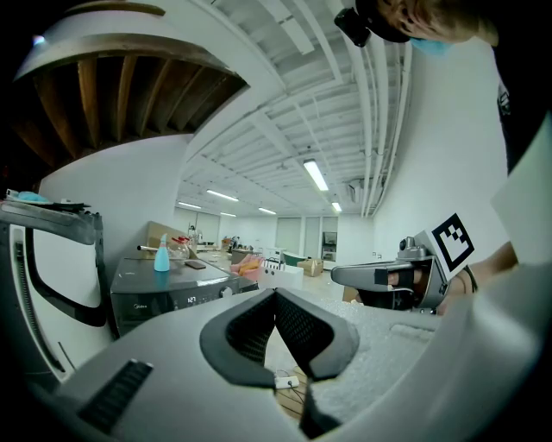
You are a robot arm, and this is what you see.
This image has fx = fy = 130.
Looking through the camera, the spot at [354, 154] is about 2.024 m away.
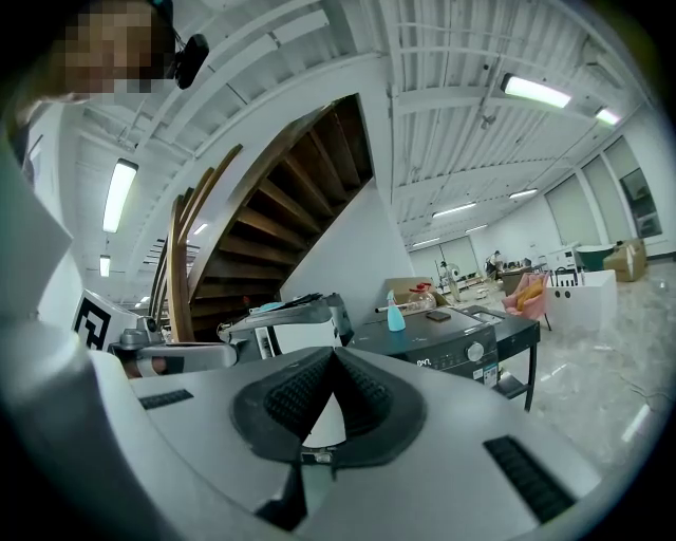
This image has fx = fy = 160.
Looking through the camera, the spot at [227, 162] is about 0.999 m away.
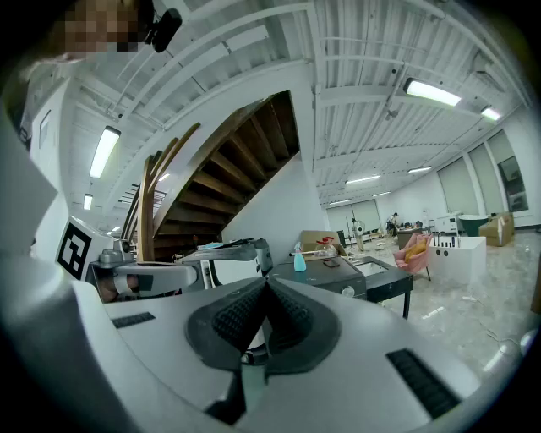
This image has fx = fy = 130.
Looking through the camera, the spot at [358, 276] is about 0.529 m away.
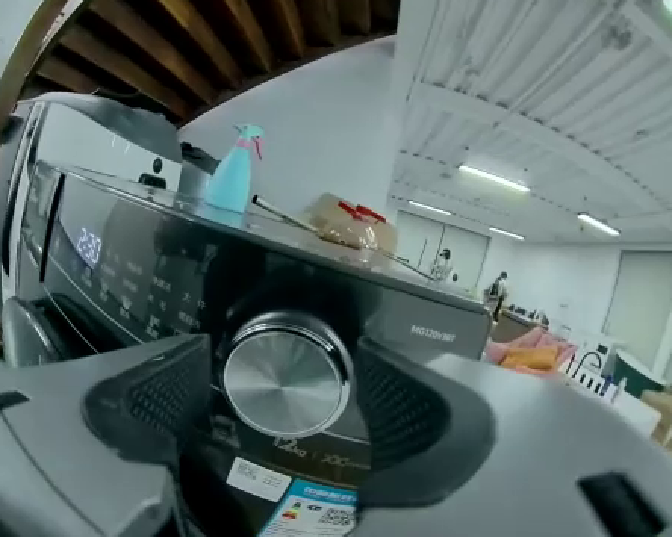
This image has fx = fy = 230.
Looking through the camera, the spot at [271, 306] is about 0.106 m away.
